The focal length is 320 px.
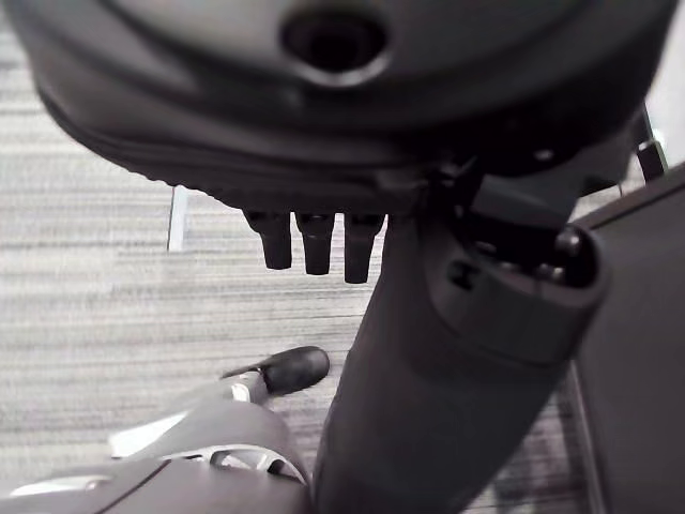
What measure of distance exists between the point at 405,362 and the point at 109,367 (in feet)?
1.896

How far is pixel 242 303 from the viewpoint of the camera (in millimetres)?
543

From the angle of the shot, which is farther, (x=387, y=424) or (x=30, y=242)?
(x=30, y=242)

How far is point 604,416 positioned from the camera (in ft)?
1.085

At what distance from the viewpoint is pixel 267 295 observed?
551mm

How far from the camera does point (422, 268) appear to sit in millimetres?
71

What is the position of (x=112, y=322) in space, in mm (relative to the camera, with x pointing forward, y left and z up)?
(512, 367, -88)

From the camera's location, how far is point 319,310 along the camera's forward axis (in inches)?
22.01

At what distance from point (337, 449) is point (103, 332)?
54.2cm

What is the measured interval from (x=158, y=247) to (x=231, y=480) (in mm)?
504

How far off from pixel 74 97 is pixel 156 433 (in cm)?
29.4

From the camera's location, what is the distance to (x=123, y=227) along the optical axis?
21.55 inches

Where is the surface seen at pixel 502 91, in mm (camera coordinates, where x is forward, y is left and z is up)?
(45, -22, 24)

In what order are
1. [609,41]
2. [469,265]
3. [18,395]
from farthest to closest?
[18,395]
[469,265]
[609,41]

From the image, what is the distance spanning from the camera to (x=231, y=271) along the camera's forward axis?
0.551m

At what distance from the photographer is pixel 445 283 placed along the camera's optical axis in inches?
2.56

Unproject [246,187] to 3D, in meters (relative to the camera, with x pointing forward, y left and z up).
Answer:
(0.068, 0.021, 0.017)

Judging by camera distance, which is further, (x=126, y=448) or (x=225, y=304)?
(x=225, y=304)

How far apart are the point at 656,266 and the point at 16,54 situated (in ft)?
3.499

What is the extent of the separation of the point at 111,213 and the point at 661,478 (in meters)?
0.776

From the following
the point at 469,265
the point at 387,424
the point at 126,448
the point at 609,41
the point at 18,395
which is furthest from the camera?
the point at 18,395

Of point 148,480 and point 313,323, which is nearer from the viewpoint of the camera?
point 148,480

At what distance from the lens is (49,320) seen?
19.75 inches
